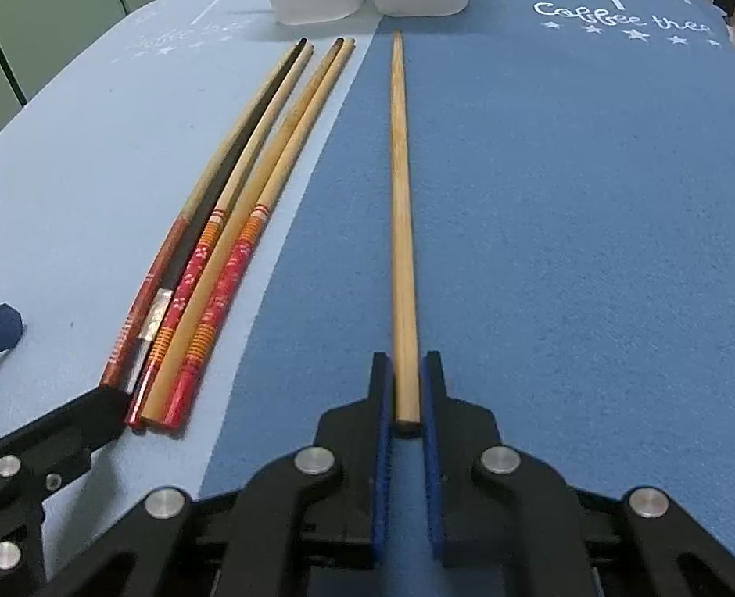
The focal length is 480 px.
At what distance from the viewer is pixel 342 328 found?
14.3 cm

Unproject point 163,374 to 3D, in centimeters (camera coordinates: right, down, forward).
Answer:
(-6.2, 2.4, 13.6)

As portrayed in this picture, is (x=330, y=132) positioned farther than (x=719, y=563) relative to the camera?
Yes

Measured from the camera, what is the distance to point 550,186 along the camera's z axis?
164 mm

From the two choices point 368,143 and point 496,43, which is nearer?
point 368,143

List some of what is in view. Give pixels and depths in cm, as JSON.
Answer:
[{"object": "plain bamboo chopstick", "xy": [401, 202], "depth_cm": 16.5}, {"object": "darker blue mat", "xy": [638, 249], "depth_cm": 14.1}]

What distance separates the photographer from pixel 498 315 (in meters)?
0.136

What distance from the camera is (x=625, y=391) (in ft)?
0.377

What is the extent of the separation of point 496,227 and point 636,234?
1.97 inches

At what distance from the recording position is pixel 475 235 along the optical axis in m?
0.156

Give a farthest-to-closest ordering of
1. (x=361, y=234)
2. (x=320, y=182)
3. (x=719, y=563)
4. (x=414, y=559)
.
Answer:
1. (x=320, y=182)
2. (x=361, y=234)
3. (x=414, y=559)
4. (x=719, y=563)

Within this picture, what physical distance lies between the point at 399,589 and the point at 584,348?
0.081 meters

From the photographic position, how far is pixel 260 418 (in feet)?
0.423

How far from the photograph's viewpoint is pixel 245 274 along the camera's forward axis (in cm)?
16.1

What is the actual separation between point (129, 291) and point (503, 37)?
236 mm

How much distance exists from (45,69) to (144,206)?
4.807ft

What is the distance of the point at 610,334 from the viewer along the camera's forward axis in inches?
4.95

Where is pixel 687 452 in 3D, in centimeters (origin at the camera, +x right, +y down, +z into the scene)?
(8.2, 4.3, 10.1)
